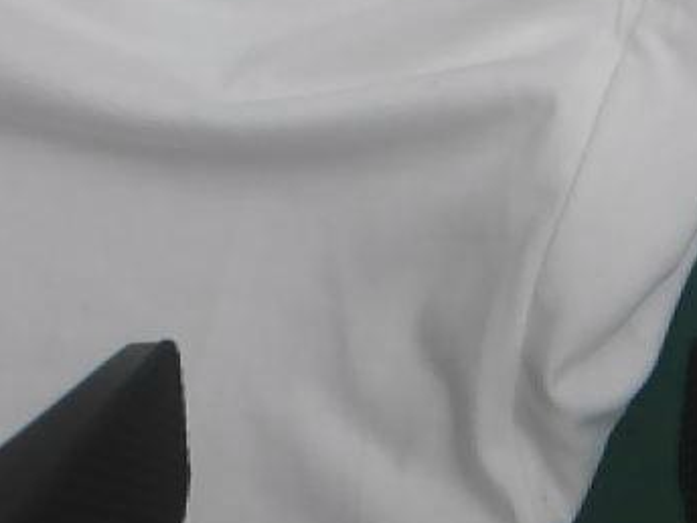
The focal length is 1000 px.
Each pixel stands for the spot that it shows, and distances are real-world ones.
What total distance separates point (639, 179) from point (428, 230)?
0.189ft

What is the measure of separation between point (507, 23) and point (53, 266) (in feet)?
0.477

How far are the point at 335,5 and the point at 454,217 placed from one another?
0.221 ft

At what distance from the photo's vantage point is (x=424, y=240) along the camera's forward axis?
0.893 ft

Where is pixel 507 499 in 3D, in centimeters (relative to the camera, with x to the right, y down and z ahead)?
(4.3, 6.4, 27.8)

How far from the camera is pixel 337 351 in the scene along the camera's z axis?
286mm

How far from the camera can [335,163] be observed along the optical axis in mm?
272

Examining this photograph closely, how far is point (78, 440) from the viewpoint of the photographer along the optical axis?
98 millimetres

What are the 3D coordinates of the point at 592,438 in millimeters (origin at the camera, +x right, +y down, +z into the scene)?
(66, 47, 273)

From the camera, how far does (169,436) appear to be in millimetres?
119

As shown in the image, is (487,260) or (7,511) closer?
(7,511)

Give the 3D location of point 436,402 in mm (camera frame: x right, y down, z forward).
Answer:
(24, 38, 281)

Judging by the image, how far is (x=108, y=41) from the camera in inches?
11.10

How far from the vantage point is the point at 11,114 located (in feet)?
0.950

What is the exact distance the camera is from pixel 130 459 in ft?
0.349

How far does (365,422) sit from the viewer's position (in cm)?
28.7

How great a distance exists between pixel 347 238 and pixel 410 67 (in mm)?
51

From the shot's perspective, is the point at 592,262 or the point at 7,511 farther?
the point at 592,262

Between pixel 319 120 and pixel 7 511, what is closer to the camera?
pixel 7 511

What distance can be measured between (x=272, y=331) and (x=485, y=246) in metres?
0.065

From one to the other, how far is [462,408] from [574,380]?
0.103 ft
